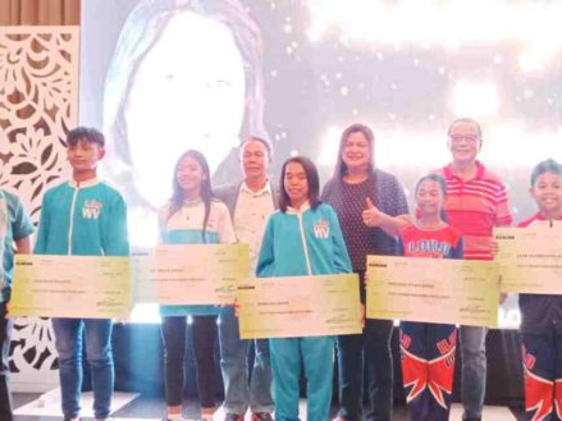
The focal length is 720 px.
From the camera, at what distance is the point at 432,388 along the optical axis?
10.2ft

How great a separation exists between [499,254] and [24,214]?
2.19 metres

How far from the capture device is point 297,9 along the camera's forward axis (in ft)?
14.7

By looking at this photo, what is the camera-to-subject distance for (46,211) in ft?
11.4

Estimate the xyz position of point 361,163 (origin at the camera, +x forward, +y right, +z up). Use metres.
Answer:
(3.39, 0.38, 0.22)

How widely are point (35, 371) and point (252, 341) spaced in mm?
1579

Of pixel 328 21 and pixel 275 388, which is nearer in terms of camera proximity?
pixel 275 388

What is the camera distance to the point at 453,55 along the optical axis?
4301mm

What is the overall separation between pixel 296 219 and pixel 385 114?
1.41 meters

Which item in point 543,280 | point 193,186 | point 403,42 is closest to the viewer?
point 543,280

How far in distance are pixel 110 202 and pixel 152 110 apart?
4.26ft

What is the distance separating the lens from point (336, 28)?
4437mm

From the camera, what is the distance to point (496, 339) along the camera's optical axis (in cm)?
409

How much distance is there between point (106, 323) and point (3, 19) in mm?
2415

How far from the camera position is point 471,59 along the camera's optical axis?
4272 mm

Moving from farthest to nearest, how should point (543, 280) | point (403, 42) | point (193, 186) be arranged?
point (403, 42) → point (193, 186) → point (543, 280)

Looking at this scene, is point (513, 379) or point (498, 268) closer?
point (498, 268)

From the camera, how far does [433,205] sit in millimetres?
3179

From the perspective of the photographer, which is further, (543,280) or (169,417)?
(169,417)

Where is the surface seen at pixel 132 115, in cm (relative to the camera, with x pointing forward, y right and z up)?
(462, -93, 60)

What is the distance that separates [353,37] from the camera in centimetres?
441

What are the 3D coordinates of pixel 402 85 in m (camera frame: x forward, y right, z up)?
(4.35, 0.74, 0.77)

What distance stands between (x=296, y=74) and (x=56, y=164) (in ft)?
5.07
